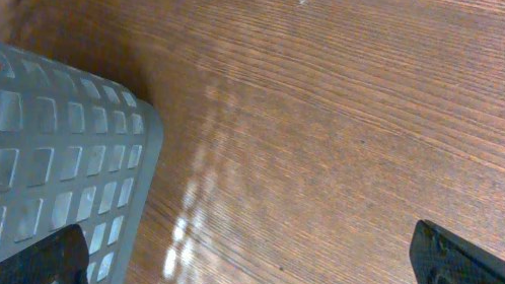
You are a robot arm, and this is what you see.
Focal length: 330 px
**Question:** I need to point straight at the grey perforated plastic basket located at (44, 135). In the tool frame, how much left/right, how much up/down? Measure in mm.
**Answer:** left 126 millimeters and down 22 millimeters

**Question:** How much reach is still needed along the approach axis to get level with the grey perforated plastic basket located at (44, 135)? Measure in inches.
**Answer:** 4.2 inches

